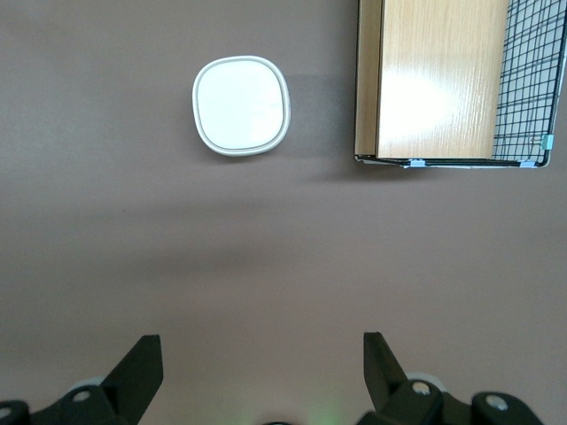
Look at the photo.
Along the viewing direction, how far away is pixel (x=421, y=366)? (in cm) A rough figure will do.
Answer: The estimated depth of pixel (x=421, y=366) from the camera is 69 centimeters.
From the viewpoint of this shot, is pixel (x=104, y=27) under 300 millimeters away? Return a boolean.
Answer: false
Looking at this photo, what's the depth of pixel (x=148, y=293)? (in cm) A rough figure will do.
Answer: Pixel (x=148, y=293) lies at roughly 66 centimeters from the camera.
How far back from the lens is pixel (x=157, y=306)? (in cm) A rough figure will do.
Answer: The distance between the lens and pixel (x=157, y=306) is 66 centimeters.
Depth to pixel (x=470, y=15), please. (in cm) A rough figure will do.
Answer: The estimated depth of pixel (x=470, y=15) from the camera is 43 centimeters.
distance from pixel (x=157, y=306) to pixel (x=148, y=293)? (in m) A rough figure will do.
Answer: Measured point to point, pixel (x=157, y=306) and pixel (x=148, y=293) are 0.03 meters apart.
